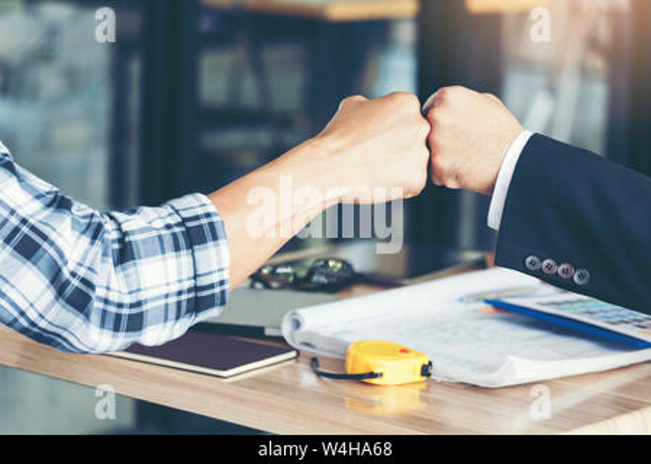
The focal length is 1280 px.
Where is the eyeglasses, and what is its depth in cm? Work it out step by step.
Location: (308, 276)
Opposite edges: (251, 279), (360, 274)
Span in the image = sqrt((360 - 251)**2 + (279 - 274)**2) = 109 px
Physical span ~ 12.3 cm
Depth = focal length * physical span / span in the image = 1280 * 12.3 / 109 = 144.4 cm
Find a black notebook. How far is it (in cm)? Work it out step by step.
Location: (210, 354)
Opposite edges: (112, 354), (296, 354)
Span in the image = 296 - 112 = 184 px
Physical span ~ 16.6 cm
Depth = focal length * physical span / span in the image = 1280 * 16.6 / 184 = 115.5 cm
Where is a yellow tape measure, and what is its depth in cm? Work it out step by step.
Location: (382, 364)
Opposite edges: (312, 363), (431, 364)
Span in the image = sqrt((431 - 312)**2 + (364 - 363)**2) = 119 px
Physical span ~ 10.2 cm
Depth = focal length * physical span / span in the image = 1280 * 10.2 / 119 = 109.7 cm
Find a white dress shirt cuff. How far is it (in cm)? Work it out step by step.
Location: (506, 179)
Opposite edges: (489, 226), (524, 131)
Span in the image = sqrt((524 - 489)**2 + (226 - 131)**2) = 101 px
Physical span ~ 9.8 cm
Depth = focal length * physical span / span in the image = 1280 * 9.8 / 101 = 124.2 cm
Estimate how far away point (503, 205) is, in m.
1.222
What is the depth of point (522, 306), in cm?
127.0
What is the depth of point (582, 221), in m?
1.188
